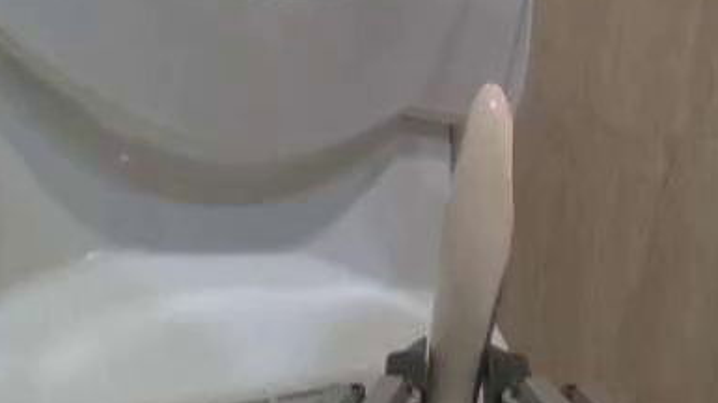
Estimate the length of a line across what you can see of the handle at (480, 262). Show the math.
Physical span ≈ 2.1 cm
Endpoints: (440, 258), (506, 266)
Apparent span = √((506 − 440)² + (266 − 258)²) = 66 px
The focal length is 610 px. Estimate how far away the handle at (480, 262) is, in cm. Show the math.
Distance = focal length × physical span / apparent span = 610 × 2.1 / 66 = 19.4 cm
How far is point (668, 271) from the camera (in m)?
0.668
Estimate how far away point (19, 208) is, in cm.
25.7
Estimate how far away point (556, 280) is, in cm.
76.7
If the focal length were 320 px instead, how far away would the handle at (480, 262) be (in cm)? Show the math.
Distance = focal length × physical span / apparent span = 320 × 2.1 / 66 = 10.2 cm
